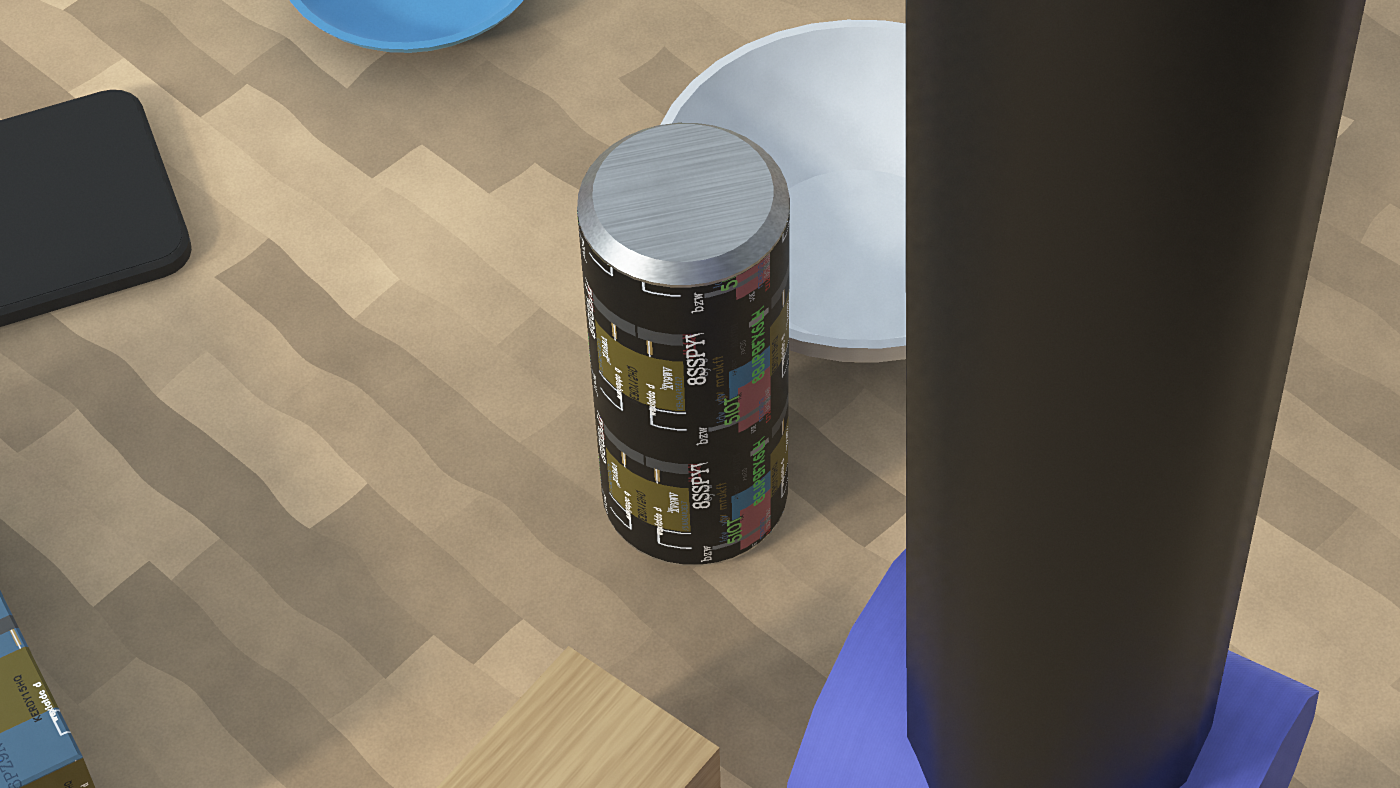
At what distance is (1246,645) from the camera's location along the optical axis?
76.9 cm

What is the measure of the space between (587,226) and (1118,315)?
1.081 ft

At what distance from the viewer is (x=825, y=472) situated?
2.645 ft

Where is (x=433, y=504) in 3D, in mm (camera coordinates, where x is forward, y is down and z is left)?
(802, 32, 76)

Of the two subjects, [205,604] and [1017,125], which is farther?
[205,604]

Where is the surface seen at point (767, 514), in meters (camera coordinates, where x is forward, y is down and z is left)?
(0.779, 0.034, -0.019)

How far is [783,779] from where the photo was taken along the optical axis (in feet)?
2.452

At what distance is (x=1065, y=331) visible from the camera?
0.381 metres

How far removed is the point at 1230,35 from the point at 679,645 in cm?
46.4

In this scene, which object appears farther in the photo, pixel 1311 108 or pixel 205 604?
pixel 205 604

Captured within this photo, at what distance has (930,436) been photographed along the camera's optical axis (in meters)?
0.432

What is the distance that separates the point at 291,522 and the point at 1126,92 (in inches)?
19.66

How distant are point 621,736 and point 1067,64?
39.1 cm

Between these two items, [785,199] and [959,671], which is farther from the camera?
[785,199]

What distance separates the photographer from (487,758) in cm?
69.6

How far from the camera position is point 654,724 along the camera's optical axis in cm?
70.1

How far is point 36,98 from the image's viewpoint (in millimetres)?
899
